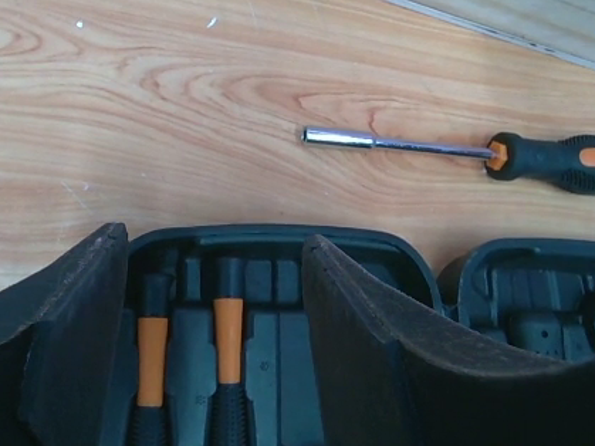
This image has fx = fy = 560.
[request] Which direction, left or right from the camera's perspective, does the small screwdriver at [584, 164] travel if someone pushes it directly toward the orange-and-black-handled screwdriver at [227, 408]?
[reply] left
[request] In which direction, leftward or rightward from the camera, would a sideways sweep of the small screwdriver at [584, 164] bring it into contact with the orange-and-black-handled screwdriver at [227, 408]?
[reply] leftward
